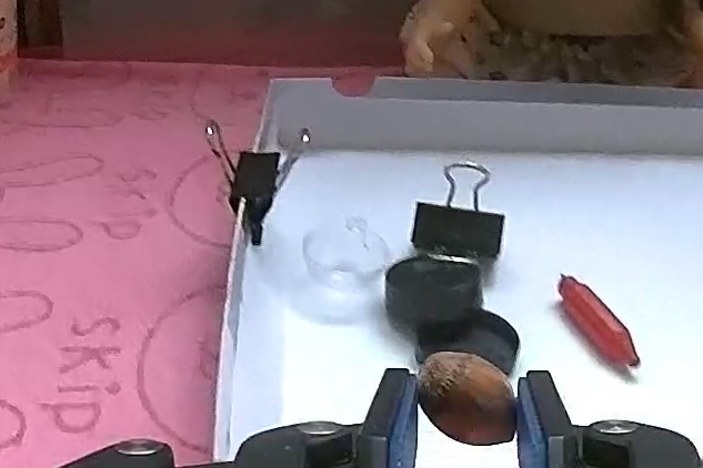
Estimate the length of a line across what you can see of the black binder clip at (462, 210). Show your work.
True span ~ 3.0 cm
Opposite edges: (424, 203), (503, 218)
Span in the image = sqrt((503 - 424)**2 + (218 - 203)**2) = 80 px
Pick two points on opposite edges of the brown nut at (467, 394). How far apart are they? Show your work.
True span ~ 1.7 cm
Opposite edges: (467, 354), (467, 444)
Span in the image = 444 - 354 = 90 px
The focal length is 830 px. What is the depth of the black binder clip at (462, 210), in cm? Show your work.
Distance = focal length * true span / span in the image = 830 * 3.0 / 80 = 31.1 cm
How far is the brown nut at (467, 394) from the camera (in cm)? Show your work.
Distance = focal length * true span / span in the image = 830 * 1.7 / 90 = 15.7 cm
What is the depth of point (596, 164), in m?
0.395
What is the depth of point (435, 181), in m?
0.367
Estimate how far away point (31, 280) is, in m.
0.279
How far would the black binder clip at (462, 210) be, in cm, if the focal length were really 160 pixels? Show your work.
Distance = focal length * true span / span in the image = 160 * 3.0 / 80 = 6.0 cm
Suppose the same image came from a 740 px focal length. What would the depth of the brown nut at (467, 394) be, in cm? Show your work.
Distance = focal length * true span / span in the image = 740 * 1.7 / 90 = 14.0 cm
